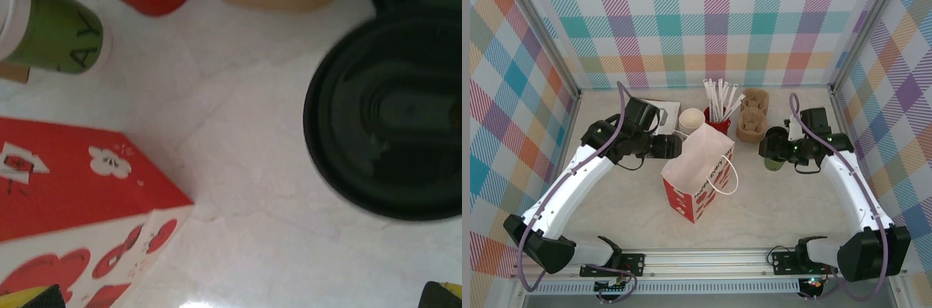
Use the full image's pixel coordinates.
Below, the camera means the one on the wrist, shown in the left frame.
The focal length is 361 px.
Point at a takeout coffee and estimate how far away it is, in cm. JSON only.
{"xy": [423, 115], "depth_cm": 13.5}
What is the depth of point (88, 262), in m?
0.23
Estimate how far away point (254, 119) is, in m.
0.29
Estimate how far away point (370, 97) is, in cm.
14.1
